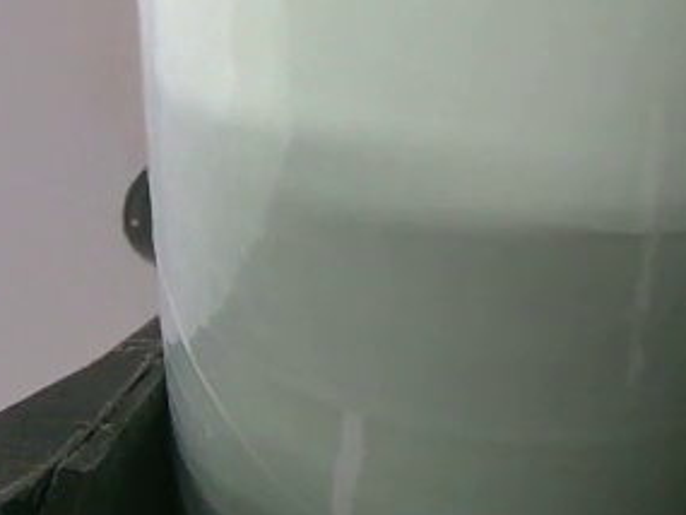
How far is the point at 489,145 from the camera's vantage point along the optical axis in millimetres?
66

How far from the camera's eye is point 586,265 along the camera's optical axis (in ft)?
0.229

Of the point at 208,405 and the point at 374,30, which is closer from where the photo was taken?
the point at 374,30

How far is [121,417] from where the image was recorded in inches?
3.90

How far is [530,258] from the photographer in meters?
0.070

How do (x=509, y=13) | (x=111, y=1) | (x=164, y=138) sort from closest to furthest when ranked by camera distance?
(x=509, y=13)
(x=164, y=138)
(x=111, y=1)

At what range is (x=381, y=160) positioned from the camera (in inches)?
2.68

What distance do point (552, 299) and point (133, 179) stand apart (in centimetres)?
60.8

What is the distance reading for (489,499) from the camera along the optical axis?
0.262 feet

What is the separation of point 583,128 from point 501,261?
1.1 centimetres

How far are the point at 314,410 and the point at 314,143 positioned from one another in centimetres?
2.2

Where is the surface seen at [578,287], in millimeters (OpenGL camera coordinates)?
(16, -2, -71)

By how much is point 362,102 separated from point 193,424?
0.130 ft

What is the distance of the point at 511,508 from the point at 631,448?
0.034 feet

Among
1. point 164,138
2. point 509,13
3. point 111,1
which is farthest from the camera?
point 111,1

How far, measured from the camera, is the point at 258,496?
8.9 centimetres

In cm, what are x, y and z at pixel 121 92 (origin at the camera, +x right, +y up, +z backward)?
(-13.1, 10.0, -63.9)

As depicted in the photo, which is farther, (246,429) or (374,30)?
(246,429)

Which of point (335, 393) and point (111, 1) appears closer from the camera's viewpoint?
point (335, 393)

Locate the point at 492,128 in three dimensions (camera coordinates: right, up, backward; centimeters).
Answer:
(1.0, 0.8, -6.5)

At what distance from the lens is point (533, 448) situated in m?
0.078

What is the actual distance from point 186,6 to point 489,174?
0.079 feet

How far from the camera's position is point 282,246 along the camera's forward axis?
2.96 inches
